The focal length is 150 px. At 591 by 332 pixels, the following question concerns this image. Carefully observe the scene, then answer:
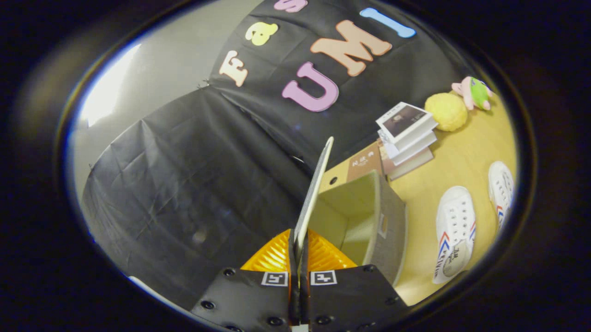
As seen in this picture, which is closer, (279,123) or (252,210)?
(252,210)

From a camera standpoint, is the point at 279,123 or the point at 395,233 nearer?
the point at 395,233

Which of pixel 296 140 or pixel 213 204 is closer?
pixel 213 204

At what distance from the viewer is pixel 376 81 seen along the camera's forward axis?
0.611 metres

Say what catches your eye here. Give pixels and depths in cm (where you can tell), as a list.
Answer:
- box (356,166): 64.2 cm
- lid (316,189)

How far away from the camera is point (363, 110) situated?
783 millimetres

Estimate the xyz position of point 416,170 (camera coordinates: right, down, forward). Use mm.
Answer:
(370, -4, 376)

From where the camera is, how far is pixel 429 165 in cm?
33.4

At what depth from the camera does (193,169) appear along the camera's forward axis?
2.378ft

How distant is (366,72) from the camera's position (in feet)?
1.949

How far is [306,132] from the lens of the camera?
105.7 centimetres

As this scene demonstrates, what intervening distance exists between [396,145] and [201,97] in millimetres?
1437

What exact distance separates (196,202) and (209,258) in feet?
1.159

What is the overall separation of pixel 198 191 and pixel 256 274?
2.720 ft

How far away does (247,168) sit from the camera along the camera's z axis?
0.951 meters

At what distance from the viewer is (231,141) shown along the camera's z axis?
0.959 meters

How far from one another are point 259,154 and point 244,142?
15.0 cm

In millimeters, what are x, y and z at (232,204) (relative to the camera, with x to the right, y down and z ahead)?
(-383, 212, 784)
